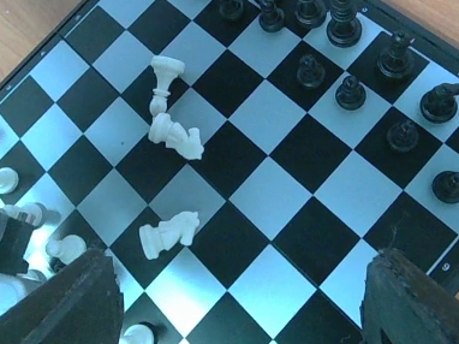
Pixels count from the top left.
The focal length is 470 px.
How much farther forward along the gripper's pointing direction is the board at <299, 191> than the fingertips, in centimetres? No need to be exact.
The board at <299, 191> is 13 cm ahead.

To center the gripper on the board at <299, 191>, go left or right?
I'm going with right.

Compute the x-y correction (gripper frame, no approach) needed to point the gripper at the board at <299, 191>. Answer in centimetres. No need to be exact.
Go 3 cm right and 7 cm down.

